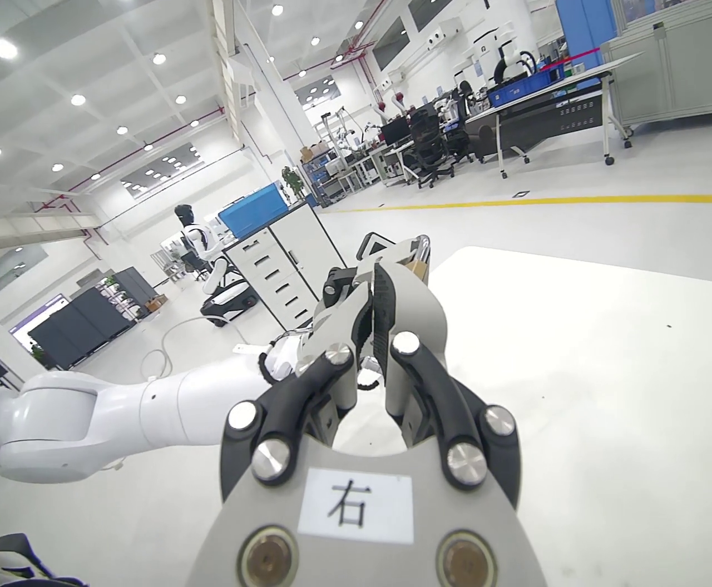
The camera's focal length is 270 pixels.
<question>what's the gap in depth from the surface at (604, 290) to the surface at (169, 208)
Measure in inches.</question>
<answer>239.0 inches</answer>
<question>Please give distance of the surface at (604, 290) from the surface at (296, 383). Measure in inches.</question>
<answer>18.3 inches</answer>
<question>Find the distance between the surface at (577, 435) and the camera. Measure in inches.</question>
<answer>9.7 inches</answer>
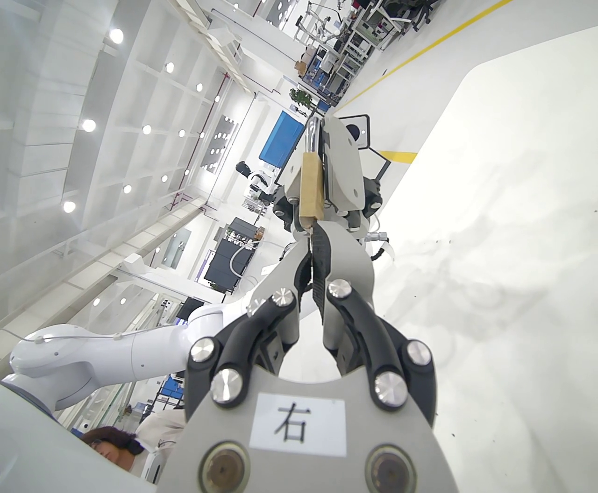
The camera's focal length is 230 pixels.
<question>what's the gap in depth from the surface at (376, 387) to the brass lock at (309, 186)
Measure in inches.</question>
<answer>3.6 inches</answer>
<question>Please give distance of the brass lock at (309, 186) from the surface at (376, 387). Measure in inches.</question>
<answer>4.8 inches</answer>
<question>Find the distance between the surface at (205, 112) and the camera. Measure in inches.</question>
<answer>263.1 inches</answer>
